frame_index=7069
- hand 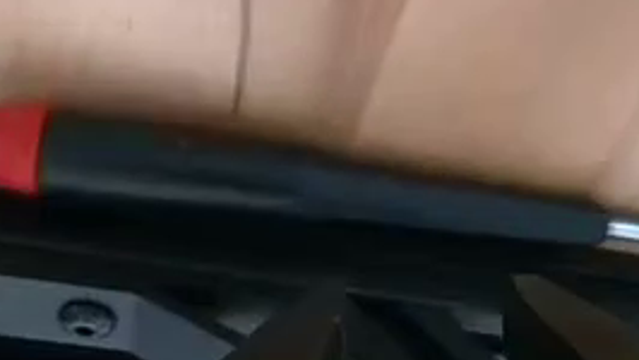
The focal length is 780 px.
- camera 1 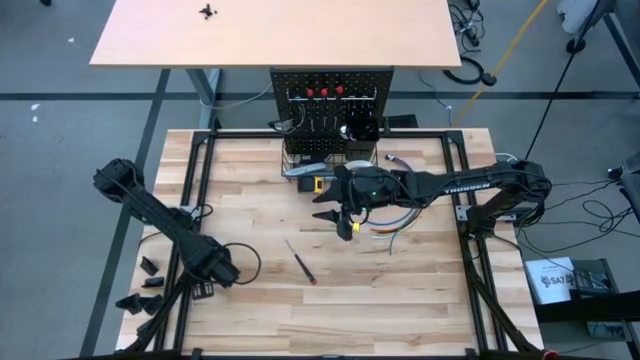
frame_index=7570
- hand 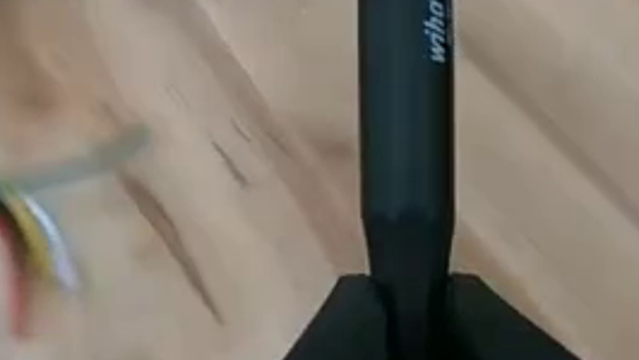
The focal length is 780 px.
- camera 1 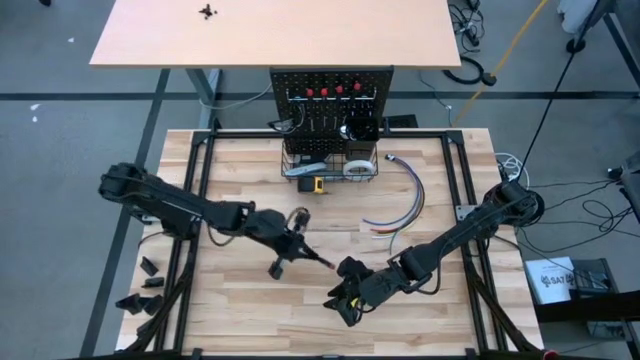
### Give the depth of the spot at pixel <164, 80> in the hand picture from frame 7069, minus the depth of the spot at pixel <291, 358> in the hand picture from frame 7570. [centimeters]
4.7 centimetres

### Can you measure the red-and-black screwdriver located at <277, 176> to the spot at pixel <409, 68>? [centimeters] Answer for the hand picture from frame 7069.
2.8 centimetres

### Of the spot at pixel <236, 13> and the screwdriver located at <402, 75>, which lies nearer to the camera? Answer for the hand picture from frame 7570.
the screwdriver located at <402, 75>

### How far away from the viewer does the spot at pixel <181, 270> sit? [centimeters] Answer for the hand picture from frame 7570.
32.8 centimetres

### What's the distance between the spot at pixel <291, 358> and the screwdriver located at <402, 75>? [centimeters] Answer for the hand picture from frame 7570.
4.2 centimetres

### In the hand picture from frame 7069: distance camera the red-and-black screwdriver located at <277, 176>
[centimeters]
12.9 centimetres

